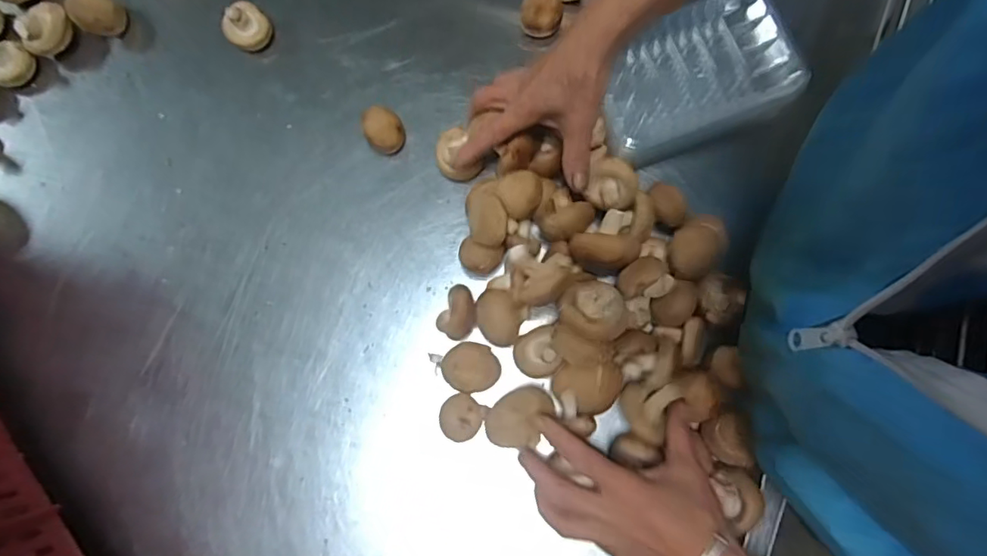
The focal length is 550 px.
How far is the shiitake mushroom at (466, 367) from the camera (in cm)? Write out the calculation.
Edges: (439, 366), (501, 366)
Real size: about 5.5 cm
Apparent size = 501 - 439 = 62 px
Depth = focal length * real size / apparent size = 550 * 5.5 / 62 = 48.8 cm
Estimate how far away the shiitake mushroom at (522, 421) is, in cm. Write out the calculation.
Edges: (486, 415), (554, 415)
Real size: about 5.6 cm
Apparent size = 554 - 486 = 68 px
Depth = focal length * real size / apparent size = 550 * 5.6 / 68 = 45.3 cm
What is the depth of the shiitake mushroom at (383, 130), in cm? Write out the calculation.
Edges: (383, 106), (383, 155)
Real size: about 4.6 cm
Apparent size = 155 - 106 = 49 px
Depth = focal length * real size / apparent size = 550 * 4.6 / 49 = 51.6 cm
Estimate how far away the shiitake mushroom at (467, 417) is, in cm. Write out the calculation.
Edges: (472, 397), (447, 438)
Real size: about 4.2 cm
Apparent size = sqrt((472 - 447)^2 + (438 - 397)^2) = 48 px
Depth = focal length * real size / apparent size = 550 * 4.2 / 48 = 48.1 cm
